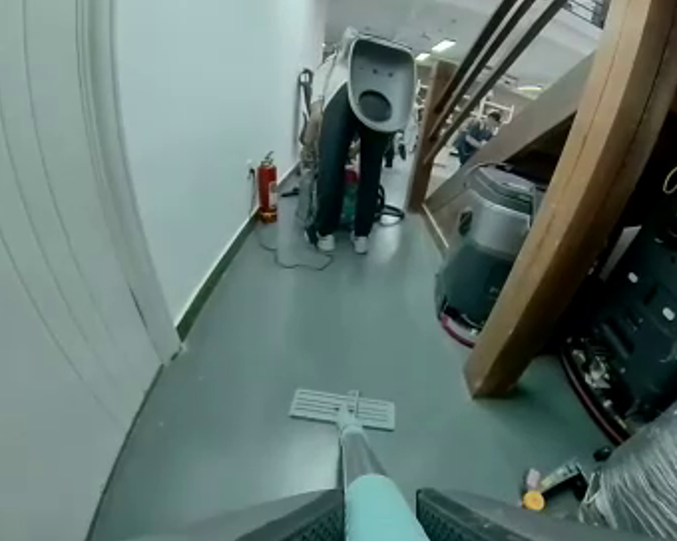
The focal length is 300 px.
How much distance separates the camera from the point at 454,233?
5.153ft

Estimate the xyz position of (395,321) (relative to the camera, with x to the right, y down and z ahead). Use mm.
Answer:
(309, 272, 1608)

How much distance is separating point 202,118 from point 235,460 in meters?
1.571

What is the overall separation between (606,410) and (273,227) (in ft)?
8.529

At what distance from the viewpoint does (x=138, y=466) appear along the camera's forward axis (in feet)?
2.685

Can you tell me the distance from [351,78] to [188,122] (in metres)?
0.785

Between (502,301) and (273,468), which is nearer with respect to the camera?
(273,468)

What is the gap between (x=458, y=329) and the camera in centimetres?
148.3

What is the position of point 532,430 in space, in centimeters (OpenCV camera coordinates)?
(83.7, 65.9, 100.1)

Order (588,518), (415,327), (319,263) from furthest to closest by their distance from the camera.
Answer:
(319,263), (415,327), (588,518)

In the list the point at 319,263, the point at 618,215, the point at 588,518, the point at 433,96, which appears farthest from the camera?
the point at 433,96

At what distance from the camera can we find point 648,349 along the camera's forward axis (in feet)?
2.866

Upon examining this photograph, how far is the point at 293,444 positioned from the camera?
94.7cm

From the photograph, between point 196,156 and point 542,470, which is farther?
point 196,156

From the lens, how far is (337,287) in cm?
185.8

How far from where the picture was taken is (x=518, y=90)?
5.816m

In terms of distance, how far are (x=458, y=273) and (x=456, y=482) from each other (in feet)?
3.211

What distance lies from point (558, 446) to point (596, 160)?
112.2cm

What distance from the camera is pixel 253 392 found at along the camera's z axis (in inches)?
44.97

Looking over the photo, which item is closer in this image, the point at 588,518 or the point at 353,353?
the point at 588,518

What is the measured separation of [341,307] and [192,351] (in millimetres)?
807

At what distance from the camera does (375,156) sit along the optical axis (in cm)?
189.1

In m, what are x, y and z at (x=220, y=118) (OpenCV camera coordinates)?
(-0.673, -0.883, 1.683)
